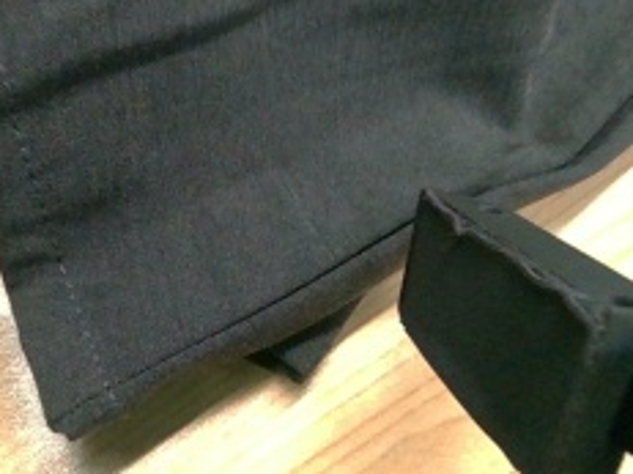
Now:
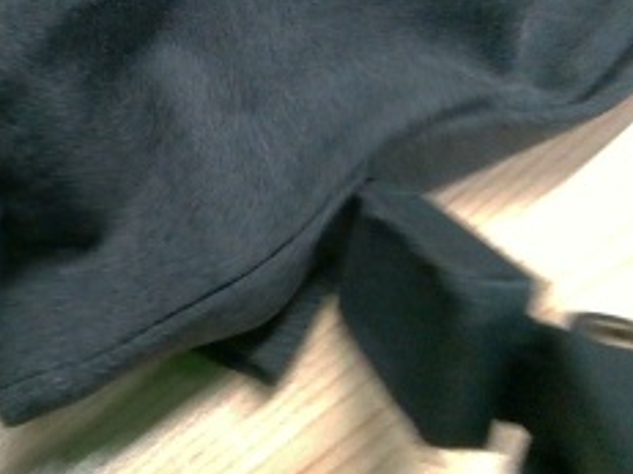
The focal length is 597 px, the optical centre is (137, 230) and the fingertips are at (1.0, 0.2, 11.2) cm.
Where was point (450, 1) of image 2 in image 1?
[465, 61]
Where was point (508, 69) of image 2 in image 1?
[514, 121]
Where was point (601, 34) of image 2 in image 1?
[594, 98]
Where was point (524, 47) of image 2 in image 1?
[528, 102]
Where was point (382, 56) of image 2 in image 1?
[406, 112]
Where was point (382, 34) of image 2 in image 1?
[406, 93]
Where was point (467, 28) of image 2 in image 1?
[479, 84]
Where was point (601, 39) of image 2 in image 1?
[594, 103]
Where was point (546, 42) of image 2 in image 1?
[547, 99]
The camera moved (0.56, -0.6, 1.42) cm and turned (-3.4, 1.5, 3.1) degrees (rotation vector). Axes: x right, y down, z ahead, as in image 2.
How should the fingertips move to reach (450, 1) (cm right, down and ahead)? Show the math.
In image 1: (465, 61)
Lens distortion: small
With the camera's turn undone = (465, 61) rotated by (3.4, -1.5, -3.1) degrees = (441, 7)
Shift in x = 441 - 450 = -9 px, too small to triangulate
Depth by eye: about 10.3 cm
Right of the camera = (x - centre x) * depth / focal length = (450 - 137) * 10.3 / 597 = 5.4 cm
Down from the camera = (y - centre y) * depth / focal length = (1 - 230) * 10.3 / 597 = -4.0 cm
From the fingertips = (right, down, depth) - fingertips = (5.4, -4.0, 10.3) - (1.0, 0.2, 11.2) = (4.4, -4.2, -0.9) cm
Between the fingers? no
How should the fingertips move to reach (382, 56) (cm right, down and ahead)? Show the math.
In image 1: (406, 112)
Lens distortion: small
With the camera's turn undone = (406, 112) rotated by (3.4, -1.5, -3.1) degrees = (383, 62)
Shift in y = 62 - 56 = 6 px, too small to triangulate
Depth by eye: about 10.3 cm
Right of the camera = (x - centre x) * depth / focal length = (382 - 137) * 10.3 / 597 = 4.2 cm
Down from the camera = (y - centre y) * depth / focal length = (56 - 230) * 10.3 / 597 = -3.0 cm
From the fingertips = (right, down, depth) - fingertips = (4.2, -3.0, 10.3) - (1.0, 0.2, 11.2) = (3.2, -3.2, -0.9) cm
Between the fingers? no
